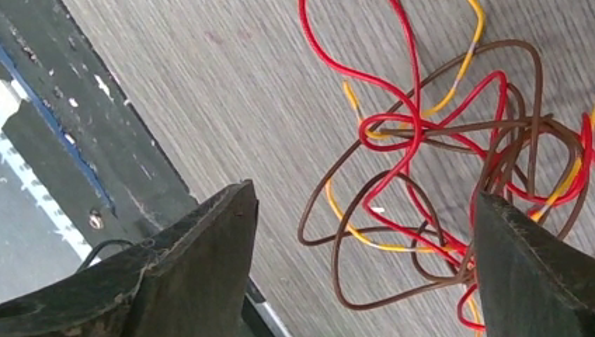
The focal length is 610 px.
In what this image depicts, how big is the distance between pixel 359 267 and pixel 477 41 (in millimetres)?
125

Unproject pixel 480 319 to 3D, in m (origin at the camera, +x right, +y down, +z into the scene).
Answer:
(0.077, 0.064, 0.251)

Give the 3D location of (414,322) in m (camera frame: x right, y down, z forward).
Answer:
(0.054, 0.070, 0.275)

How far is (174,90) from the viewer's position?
0.27 metres

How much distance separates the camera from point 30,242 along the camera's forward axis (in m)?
0.42

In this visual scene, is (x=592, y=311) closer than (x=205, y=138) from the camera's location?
Yes

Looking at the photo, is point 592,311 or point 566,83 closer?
point 592,311

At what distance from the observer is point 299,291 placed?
307mm

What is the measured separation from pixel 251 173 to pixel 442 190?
0.09 meters

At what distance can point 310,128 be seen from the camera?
24.4 centimetres

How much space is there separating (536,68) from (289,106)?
0.332 feet

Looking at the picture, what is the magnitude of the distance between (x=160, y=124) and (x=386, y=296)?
5.16 inches

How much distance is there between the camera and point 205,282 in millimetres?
109

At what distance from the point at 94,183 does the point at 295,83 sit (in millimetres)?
157

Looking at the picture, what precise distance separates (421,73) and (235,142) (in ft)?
0.33

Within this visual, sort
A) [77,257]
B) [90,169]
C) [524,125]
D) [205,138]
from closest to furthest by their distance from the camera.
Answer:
[524,125] < [205,138] < [90,169] < [77,257]

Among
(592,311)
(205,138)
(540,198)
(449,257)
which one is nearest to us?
(592,311)

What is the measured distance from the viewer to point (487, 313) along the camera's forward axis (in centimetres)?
12.5

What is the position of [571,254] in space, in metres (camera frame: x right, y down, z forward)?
(0.045, 0.014, 0.096)

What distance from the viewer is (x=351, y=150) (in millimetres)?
237

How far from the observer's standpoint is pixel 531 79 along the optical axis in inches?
7.23

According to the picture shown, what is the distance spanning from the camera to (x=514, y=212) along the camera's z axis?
0.12m

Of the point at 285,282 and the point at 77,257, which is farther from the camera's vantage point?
the point at 77,257
